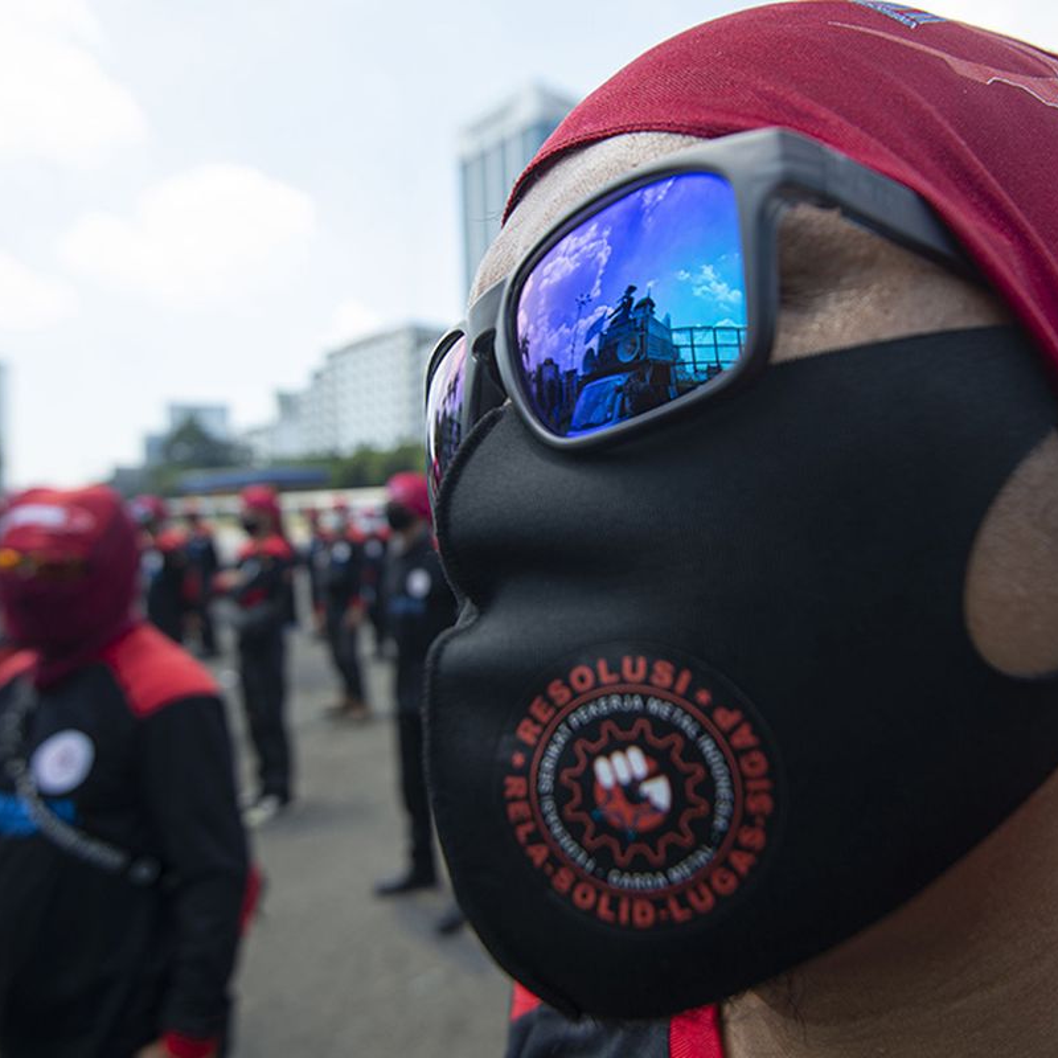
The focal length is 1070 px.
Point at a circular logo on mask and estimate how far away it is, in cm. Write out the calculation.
Position in the image: (639, 788)
Edge pixels: (566, 665), (716, 909)
Size in pixels = √((716 - 566)² + (909 - 665)²) = 286 px
Actual size ≈ 6.0 cm
Distance from the camera = focal length × actual size / size in pixels = 1070 × 6.0 / 286 = 22.4 cm
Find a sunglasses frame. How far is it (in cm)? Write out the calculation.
Position in the image: (758, 209)
Edge pixels: (425, 396), (895, 181)
Size in pixels = √((895 - 425)² + (396 - 181)²) = 517 px
Actual size ≈ 10.8 cm
Distance from the camera = focal length × actual size / size in pixels = 1070 × 10.8 / 517 = 22.4 cm
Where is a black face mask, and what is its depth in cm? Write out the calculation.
Position in the image: (734, 671)
Edge pixels: (487, 943), (1034, 352)
Size in pixels = √((1034 - 487)² + (943 - 352)²) = 805 px
Actual size ≈ 16.9 cm
Distance from the camera = focal length × actual size / size in pixels = 1070 × 16.9 / 805 = 22.5 cm
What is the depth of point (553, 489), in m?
0.243
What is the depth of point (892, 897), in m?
0.225
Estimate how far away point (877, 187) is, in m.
0.224
